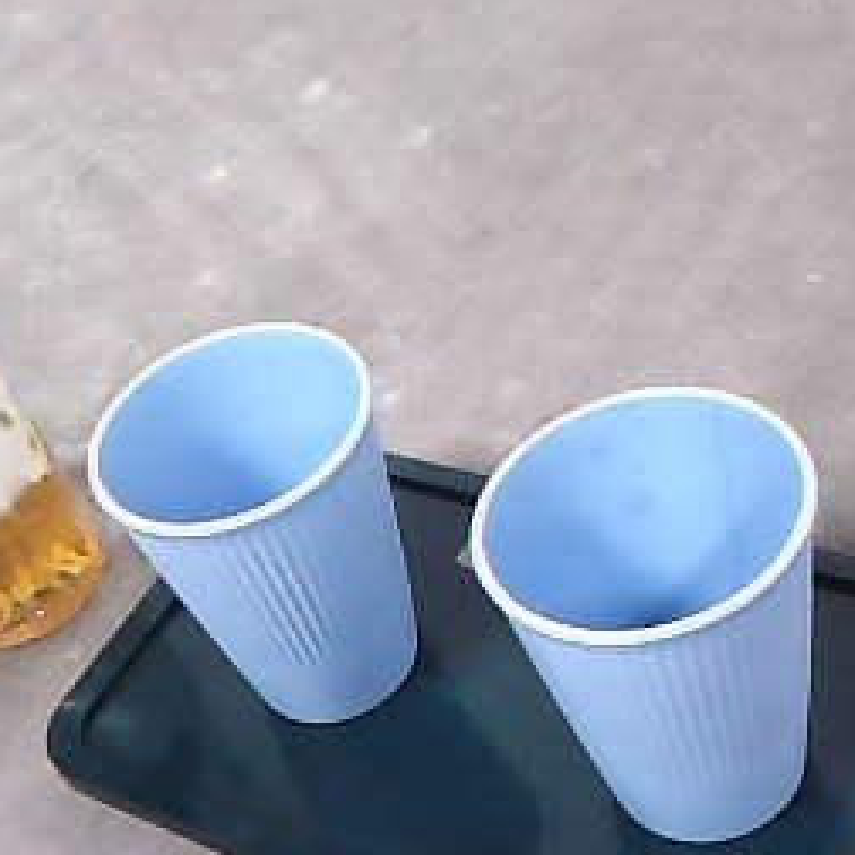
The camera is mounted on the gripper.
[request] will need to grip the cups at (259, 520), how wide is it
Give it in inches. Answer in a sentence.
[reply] From the image, the width of the cups at (259, 520) is estimated at 2.8 in.
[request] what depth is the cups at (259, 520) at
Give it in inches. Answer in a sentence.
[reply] Looking through the camera, the cups at (259, 520) is about 16.1 in away.
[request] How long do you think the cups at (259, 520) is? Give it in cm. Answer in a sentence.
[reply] A ruler laid along the cups at (259, 520) would read about 11.9 cm.
